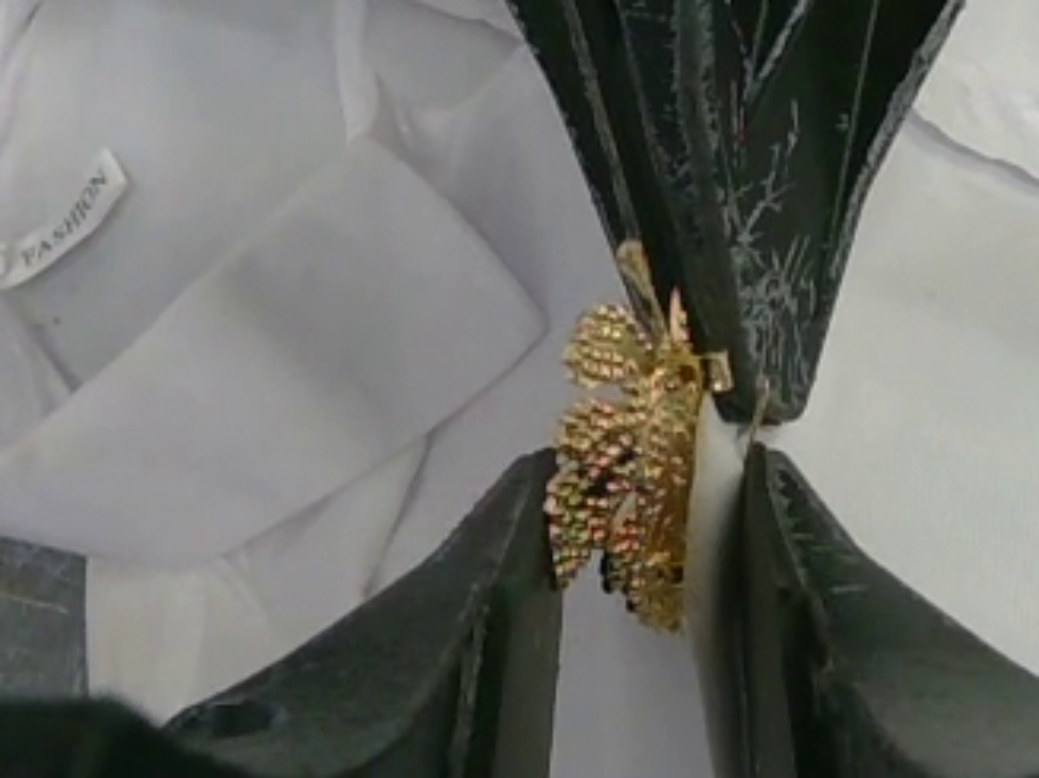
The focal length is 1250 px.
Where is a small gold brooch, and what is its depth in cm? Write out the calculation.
Pixel: (621, 490)
Opposite edges: (563, 419), (694, 445)
Size in the image = sqrt((694 - 563)**2 + (445 - 419)**2) = 134 px
True size ~ 1.4 cm
Depth = focal length * true size / size in the image = 1250 * 1.4 / 134 = 13.1 cm
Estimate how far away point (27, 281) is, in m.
0.288
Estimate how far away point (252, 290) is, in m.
0.240
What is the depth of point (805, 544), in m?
0.114
